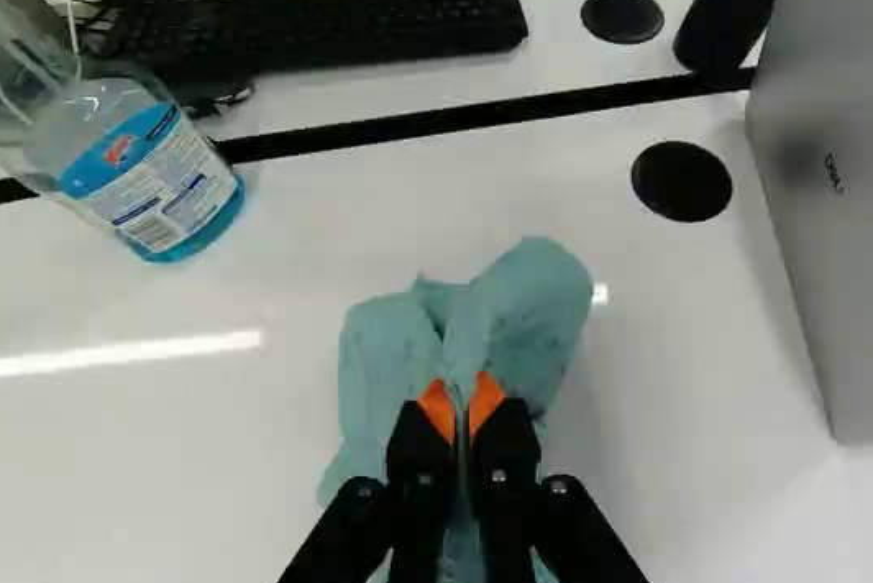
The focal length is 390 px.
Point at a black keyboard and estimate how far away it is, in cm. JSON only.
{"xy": [445, 13], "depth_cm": 40.1}
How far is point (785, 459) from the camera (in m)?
0.281
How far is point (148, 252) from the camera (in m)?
0.325
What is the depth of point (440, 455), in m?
0.125
